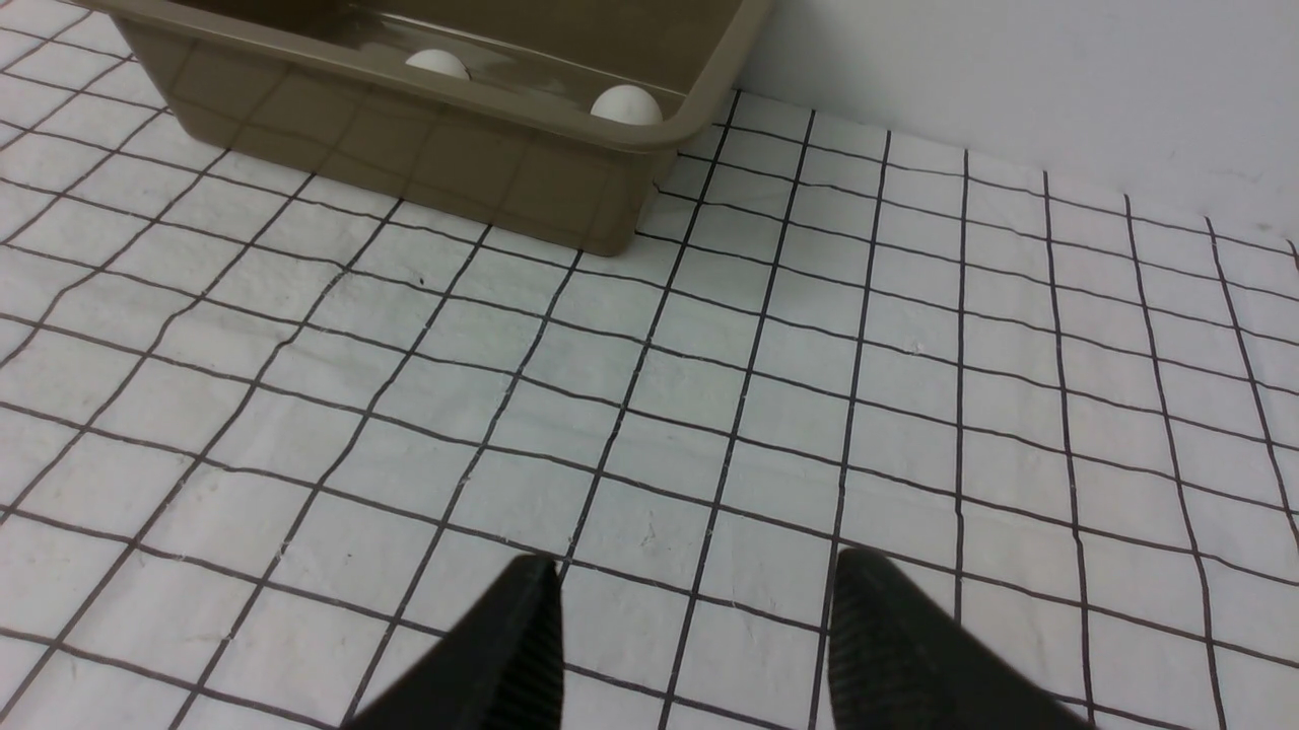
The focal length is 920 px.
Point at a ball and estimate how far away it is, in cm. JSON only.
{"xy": [624, 104], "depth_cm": 48.5}
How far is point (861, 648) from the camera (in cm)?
10.3
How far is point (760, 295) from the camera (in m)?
0.451
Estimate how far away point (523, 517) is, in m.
0.343
